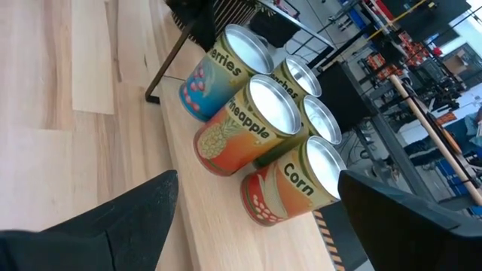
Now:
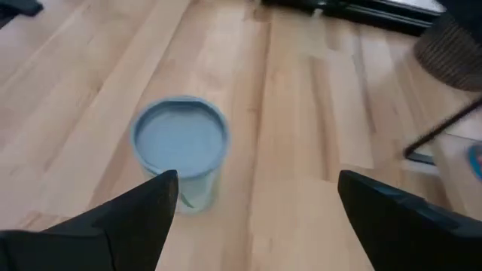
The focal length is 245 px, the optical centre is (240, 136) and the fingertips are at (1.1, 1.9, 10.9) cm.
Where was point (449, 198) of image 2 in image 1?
[168, 137]
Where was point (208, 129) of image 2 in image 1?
out of view
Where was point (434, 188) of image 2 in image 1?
[162, 128]
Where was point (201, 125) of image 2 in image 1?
out of view
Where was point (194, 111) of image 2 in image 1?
out of view
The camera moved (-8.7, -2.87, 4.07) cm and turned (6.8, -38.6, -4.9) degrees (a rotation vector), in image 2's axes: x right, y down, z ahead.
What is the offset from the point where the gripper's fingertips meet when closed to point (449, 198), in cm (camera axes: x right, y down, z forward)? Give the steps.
Match in image 1: (168, 137)
Lens distortion: small
Corrected for the turn = (168, 137) rotated by (-6.8, 38.6, 4.9) degrees = (339, 169)
Disparity in x = 339 - 449 = -110 px
Pixels from centre = 339 - 240 = 99 px
Depth = (focal length · move right - pixels from centre · move ahead) / disparity = (245 · (-8.7) - 99 · 4.07) / (-110) = (-2131.5 - 402.93) / (-110) = -2534.43 / (-110) = 23.0 cm
Right of the camera ≈ 20.0 cm
Down from the camera ≈ 5.9 cm
Offset = (right, down, depth) - fingertips = (20.0, 5.9, 23.0) - (1.1, 1.9, 10.9) = (18.9, 4.0, 12.1) cm
If I closed now, would that point be between the fingertips? no
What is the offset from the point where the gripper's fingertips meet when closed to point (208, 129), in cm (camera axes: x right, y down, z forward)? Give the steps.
Match in image 1: out of view, so can't triangulate
Estimated depth ≈ 17.0 cm
Right of the camera = (x - centre x) · depth / focal length = (208 - 240) · 17.0 / 245 = -2.2 cm
Down from the camera = (y - centre y) · depth / focal length = (129 - 136) · 17.0 / 245 = -0.5 cm
Offset = (right, down, depth) - fingertips = (-2.2, -0.5, 17.0) - (1.1, 1.9, 10.9) = (-3.3, -2.4, 6.1) cm
If I closed now, would that point be between the fingertips? no
